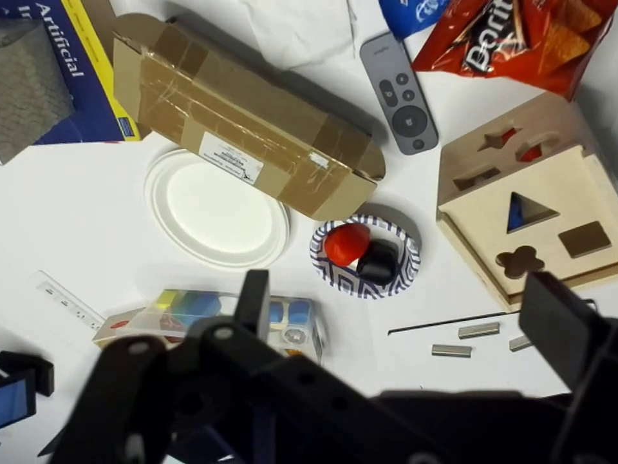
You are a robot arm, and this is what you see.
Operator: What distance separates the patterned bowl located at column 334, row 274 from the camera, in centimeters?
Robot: 68.4
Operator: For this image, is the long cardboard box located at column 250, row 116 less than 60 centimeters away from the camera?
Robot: yes
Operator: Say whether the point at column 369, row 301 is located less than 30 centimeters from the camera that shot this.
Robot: no
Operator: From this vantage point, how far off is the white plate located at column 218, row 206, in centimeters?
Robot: 69.1
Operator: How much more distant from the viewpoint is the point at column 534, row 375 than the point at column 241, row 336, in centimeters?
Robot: 65.4
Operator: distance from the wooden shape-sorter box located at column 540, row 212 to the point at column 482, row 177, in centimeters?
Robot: 6.2
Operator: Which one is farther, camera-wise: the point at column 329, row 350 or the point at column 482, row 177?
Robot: point at column 329, row 350
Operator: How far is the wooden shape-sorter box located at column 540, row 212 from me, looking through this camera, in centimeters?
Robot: 43.9
